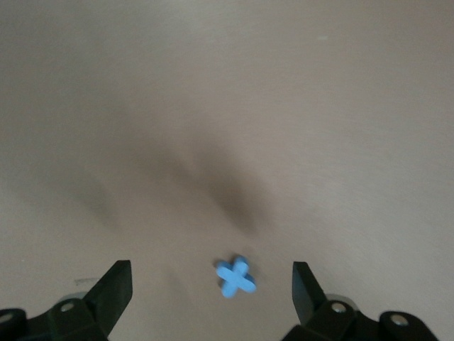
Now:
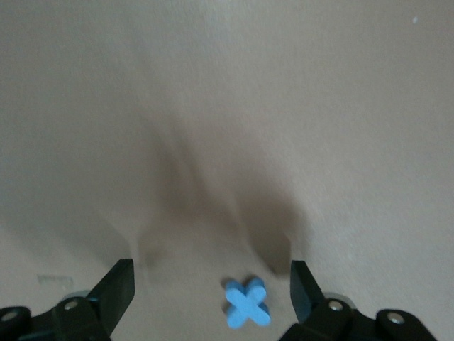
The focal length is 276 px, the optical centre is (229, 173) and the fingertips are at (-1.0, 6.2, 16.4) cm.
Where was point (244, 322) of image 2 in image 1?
[235, 291]
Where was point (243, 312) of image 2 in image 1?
[233, 284]
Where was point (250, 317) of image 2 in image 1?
[239, 287]
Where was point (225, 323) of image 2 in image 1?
[221, 294]
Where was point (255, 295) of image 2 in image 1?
[240, 269]
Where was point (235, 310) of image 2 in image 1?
[227, 283]
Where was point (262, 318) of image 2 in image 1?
[249, 286]
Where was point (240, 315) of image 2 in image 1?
[230, 286]
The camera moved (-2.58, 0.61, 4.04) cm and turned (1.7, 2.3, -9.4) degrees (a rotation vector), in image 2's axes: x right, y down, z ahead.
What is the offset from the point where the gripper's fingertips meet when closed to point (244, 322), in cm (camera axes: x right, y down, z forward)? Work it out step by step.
In image 1: (235, 291)
Lens distortion: small
With the camera's turn undone = (235, 291) rotated by (-1.7, -2.3, 9.4) degrees = (204, 299)
Parallax in x = 204 - 244 = -40 px
Pixels from centre = 204 - 229 = -25 px
Depth = (focal length * move right - pixels from centre * move ahead) / parallax = (276 * (-2.58) - (-25) * 4.04) / (-40) = (-712.08 - (-101)) / (-40) = -611.08 / (-40) = 15.3 cm
Right of the camera = (x - centre x) * depth / focal length = (244 - 229) * 15.3 / 276 = 0.8 cm
Down from the camera = (y - centre y) * depth / focal length = (322 - 173) * 15.3 / 276 = 8.3 cm
From the fingertips = (right, down, depth) - fingertips = (0.8, 8.3, 15.3) - (-1.0, 6.2, 16.4) = (1.8, 2.1, -1.1) cm
Between the fingers? no
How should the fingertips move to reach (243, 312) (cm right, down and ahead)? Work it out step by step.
In image 1: (233, 284)
Lens distortion: small
With the camera's turn undone = (233, 284) rotated by (-1.7, -2.3, 9.4) degrees = (203, 292)
Parallax in x = 203 - 243 = -40 px
Pixels from centre = 203 - 229 = -26 px
Depth = (focal length * move right - pixels from centre * move ahead) / parallax = (276 * (-2.58) - (-26) * 4.04) / (-40) = (-712.08 - (-105.04)) / (-40) = -607.04 / (-40) = 15.2 cm
Right of the camera = (x - centre x) * depth / focal length = (243 - 229) * 15.2 / 276 = 0.8 cm
Down from the camera = (y - centre y) * depth / focal length = (312 - 173) * 15.2 / 276 = 7.7 cm
From the fingertips = (right, down, depth) - fingertips = (0.8, 7.7, 15.2) - (-1.0, 6.2, 16.4) = (1.8, 1.5, -1.2) cm
Between the fingers? maybe
